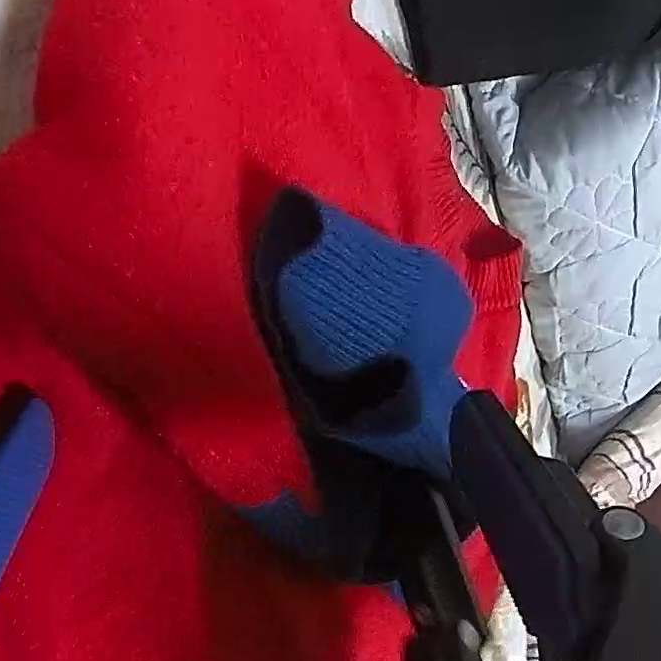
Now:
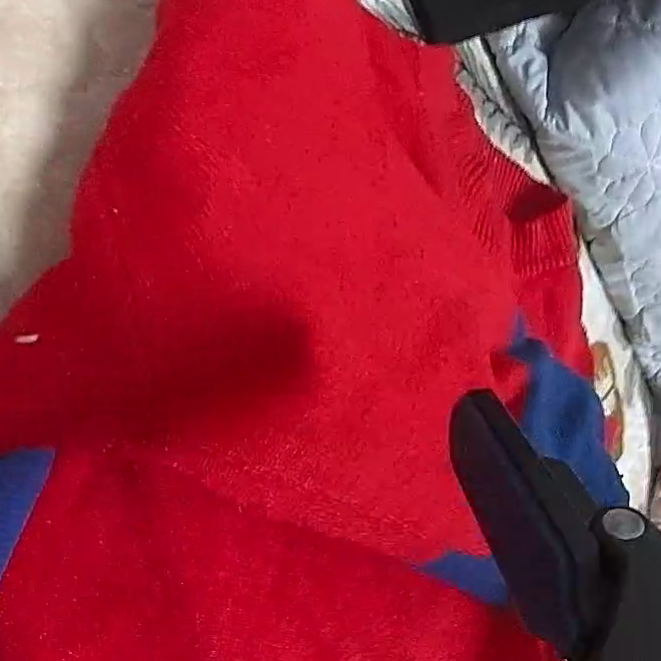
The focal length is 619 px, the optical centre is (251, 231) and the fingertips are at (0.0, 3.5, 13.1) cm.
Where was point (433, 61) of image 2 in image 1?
[425, 100]
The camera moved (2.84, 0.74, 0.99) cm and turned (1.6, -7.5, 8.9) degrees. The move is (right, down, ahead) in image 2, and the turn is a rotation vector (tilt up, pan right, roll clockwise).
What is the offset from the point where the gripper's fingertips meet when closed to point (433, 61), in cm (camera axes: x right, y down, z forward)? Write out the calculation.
Same point in image 1: (425, 100)
Lens distortion: large, but it has little effect on this depth
Corrected for the turn = (425, 100) rotated by (-1.6, 7.5, -8.9) degrees = (492, 80)
Parallax in x = 492 - 433 = 59 px
Pixels from centre = 492 - 251 = 241 px
Depth = (focal length * move right - pixels from centre * move ahead) / parallax = (619 * 2.84 - 241 * 0.99) / 59 = (1757.96 - 238.59) / 59 = 1519.37 / 59 = 25.8 cm
Right of the camera ≈ 8.0 cm
Down from the camera ≈ -7.5 cm
From the fingertips = (right, down, depth) - fingertips = (8.0, -7.5, 25.8) - (0.0, 3.5, 13.1) = (8.0, -11.0, 12.7) cm
Between the fingers? no
